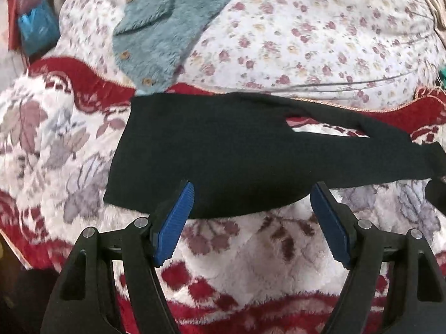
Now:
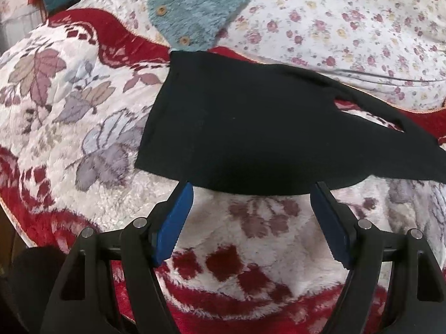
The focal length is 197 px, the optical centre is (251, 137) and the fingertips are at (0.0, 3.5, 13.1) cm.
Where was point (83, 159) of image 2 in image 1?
[68, 198]
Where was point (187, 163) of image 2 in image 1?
[148, 196]
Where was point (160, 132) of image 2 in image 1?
[123, 171]
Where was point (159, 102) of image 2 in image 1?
[121, 146]
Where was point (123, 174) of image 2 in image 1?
[96, 208]
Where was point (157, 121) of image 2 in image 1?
[119, 163]
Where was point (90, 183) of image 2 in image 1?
[74, 216]
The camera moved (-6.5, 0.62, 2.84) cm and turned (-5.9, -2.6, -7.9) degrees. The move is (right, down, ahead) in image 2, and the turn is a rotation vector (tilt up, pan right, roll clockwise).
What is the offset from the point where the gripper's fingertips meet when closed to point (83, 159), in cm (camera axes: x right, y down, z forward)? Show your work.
Same point in image 1: (68, 198)
Lens distortion: too large to triangulate
Estimated depth ≈ 17.5 cm
Right of the camera ≈ -20.5 cm
Down from the camera ≈ 2.8 cm
From the fingertips = (right, down, depth) − fingertips = (-20.5, 2.8, 17.5) − (0.0, 3.5, 13.1) = (-20.5, -0.7, 4.4) cm
Between the fingers? no
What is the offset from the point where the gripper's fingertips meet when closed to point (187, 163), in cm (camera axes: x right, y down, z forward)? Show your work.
Same point in image 1: (148, 196)
Lens distortion: too large to triangulate
Estimated depth ≈ 18.7 cm
Right of the camera ≈ -6.3 cm
Down from the camera ≈ 2.6 cm
From the fingertips = (right, down, depth) − fingertips = (-6.3, 2.6, 18.7) − (0.0, 3.5, 13.1) = (-6.3, -0.9, 5.6) cm
Between the fingers? no
